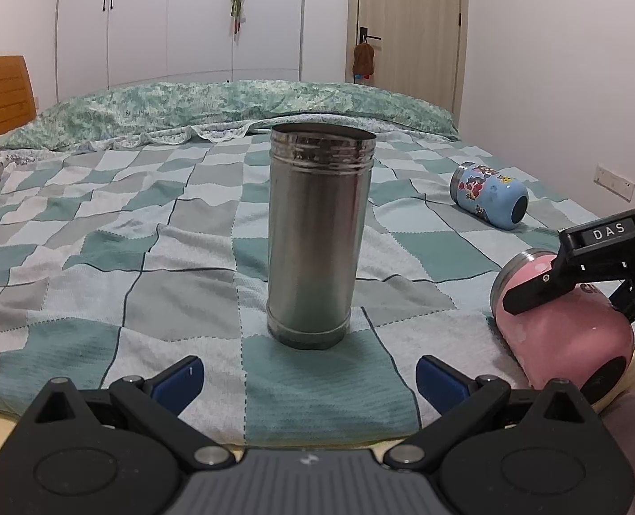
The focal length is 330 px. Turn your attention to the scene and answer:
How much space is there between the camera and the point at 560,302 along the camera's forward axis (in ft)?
0.550

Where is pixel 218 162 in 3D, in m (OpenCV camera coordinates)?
(-0.204, -0.199, 0.651)

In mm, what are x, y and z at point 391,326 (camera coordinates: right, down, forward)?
(58, 53, 250)

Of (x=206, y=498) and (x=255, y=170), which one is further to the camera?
(x=255, y=170)

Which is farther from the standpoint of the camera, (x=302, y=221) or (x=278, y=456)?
(x=302, y=221)

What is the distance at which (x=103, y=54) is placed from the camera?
61.19 inches

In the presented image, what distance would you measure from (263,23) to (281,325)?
215.5cm

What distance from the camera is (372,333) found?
24.5 centimetres

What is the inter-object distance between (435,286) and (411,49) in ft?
7.519

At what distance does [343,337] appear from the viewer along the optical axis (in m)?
0.243

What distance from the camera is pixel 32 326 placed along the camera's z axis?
19.7 centimetres

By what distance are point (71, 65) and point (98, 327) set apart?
2426 mm

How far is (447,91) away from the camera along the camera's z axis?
2.150m

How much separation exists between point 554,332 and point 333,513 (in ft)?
0.611

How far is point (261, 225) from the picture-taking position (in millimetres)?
394

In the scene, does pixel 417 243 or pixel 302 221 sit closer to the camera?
pixel 302 221

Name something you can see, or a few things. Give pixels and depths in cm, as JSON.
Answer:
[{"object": "quilt", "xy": [223, 101], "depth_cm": 96.0}, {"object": "steel cup", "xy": [319, 237], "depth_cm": 18.8}]

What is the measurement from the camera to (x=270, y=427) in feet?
0.540
